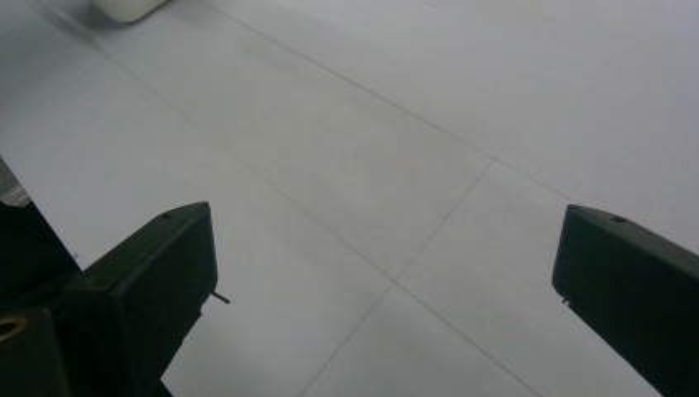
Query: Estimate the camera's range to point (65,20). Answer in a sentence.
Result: Point (65,20) sits about 33.8 centimeters away.
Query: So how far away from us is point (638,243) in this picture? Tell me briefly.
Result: 7.3 centimeters or so.
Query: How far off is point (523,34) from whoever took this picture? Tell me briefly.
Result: Maybe 25.3 centimeters.
